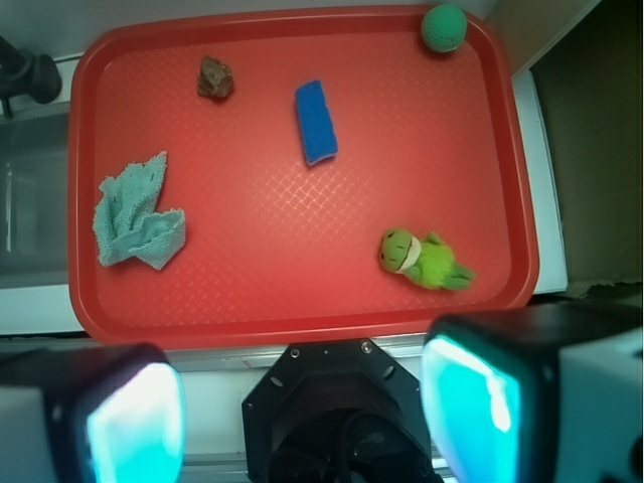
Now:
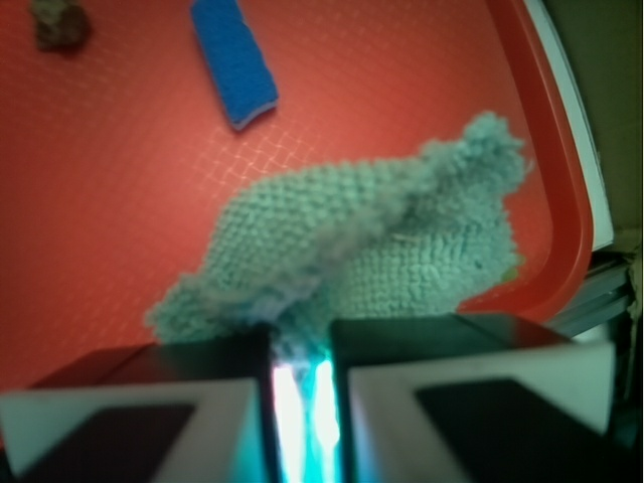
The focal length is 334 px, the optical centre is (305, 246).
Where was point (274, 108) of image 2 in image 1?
[333, 156]
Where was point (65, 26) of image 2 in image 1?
[222, 87]
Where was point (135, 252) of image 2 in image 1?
[233, 226]
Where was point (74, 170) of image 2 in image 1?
[209, 171]
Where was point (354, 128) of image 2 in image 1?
[381, 176]
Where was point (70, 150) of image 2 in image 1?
[209, 159]
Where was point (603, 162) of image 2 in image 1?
[565, 229]
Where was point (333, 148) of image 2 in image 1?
[365, 187]
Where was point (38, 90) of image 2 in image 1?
[195, 119]
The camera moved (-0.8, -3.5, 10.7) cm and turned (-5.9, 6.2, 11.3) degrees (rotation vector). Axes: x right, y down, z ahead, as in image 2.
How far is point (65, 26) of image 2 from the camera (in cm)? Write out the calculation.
In image 1: (222, 87)
Lens distortion: too large to triangulate
Depth ≈ 15.5 cm
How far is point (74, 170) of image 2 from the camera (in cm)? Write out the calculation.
In image 1: (209, 171)
Lens distortion: too large to triangulate
Depth ≈ 17.2 cm
